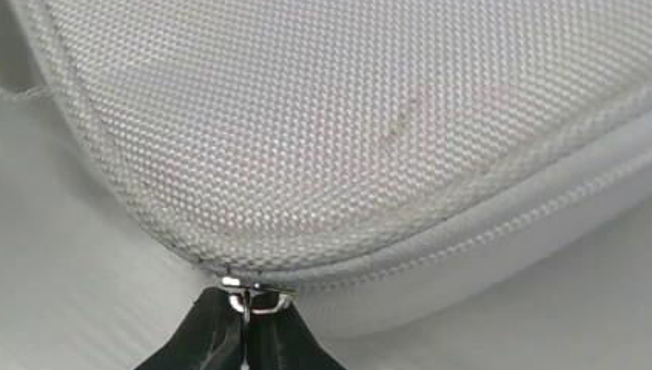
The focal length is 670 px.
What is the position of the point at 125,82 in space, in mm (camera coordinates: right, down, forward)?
(-36, -18, 117)

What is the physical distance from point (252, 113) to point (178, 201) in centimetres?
2.0

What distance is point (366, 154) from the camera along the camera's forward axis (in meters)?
0.112

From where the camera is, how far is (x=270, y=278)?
0.346 ft

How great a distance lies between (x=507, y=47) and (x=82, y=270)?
0.144m

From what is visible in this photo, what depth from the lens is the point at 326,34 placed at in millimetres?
122

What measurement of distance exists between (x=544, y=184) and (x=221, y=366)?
6.1cm

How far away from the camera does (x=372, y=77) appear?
119mm

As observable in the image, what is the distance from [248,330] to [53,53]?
0.206 feet

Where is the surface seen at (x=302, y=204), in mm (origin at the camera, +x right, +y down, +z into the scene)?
(-4, 3, 109)

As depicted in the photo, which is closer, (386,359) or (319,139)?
(319,139)

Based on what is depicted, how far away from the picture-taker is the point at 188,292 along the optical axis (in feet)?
0.653

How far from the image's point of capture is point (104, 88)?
11.6cm

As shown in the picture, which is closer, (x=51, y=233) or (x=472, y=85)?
(x=472, y=85)

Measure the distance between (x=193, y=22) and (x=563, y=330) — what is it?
13.8 cm

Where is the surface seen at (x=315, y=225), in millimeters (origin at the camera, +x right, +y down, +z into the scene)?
(-2, 7, 107)

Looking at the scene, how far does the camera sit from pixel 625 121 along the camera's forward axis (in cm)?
11.8

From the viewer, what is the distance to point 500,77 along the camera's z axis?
0.390ft

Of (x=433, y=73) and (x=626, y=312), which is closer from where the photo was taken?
(x=433, y=73)

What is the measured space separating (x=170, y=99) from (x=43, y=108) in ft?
0.413

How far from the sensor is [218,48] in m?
0.120
